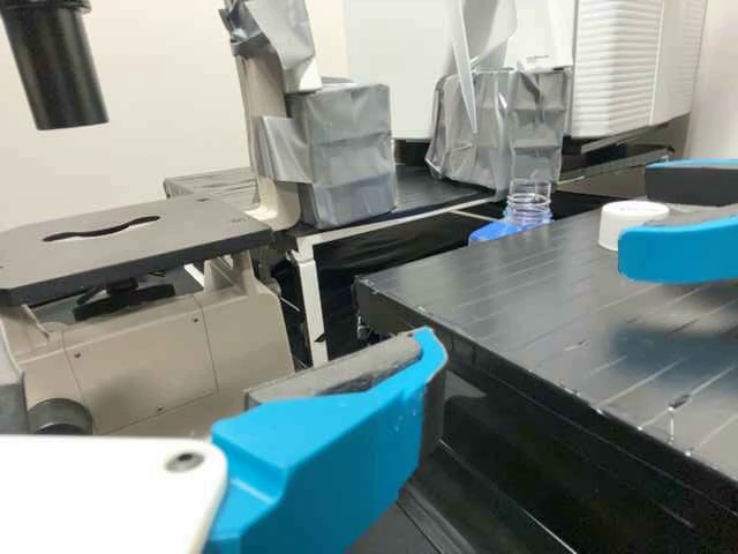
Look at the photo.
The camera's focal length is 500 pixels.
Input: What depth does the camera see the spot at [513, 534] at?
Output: About 27.0 centimeters.
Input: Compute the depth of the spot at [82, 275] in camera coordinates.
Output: Roughly 29.8 centimeters.
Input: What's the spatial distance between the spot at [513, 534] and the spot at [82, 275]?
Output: approx 28.2 centimeters
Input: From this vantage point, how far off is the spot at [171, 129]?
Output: It's 95.4 centimeters away.
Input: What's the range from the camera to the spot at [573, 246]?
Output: About 34.0 centimeters from the camera.
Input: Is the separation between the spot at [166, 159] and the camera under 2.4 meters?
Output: yes
